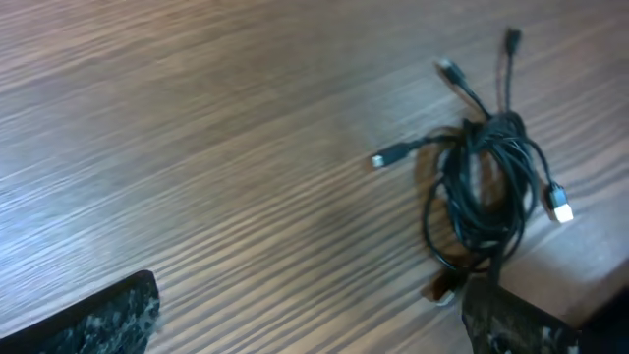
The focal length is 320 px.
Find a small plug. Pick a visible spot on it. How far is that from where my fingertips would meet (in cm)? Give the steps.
Where the fingertips would meet: at (311, 290), depth ≈ 9.5 cm
Small plug: at (555, 192), depth ≈ 28.0 cm
Ahead = object depth - fingertip depth = 28.0 - 9.5 = 18.5 cm
Right of the fingertips ≈ 21.5 cm
Down from the fingertips ≈ -2.1 cm
Straight-line distance = sqrt(ahead^2 + right^2 + down^2) = sqrt(18.5^2 + 21.5^2 + (-2.1)^2) = 28.4 cm
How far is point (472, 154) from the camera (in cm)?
26.2
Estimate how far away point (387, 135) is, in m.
0.245
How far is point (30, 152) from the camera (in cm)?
18.8
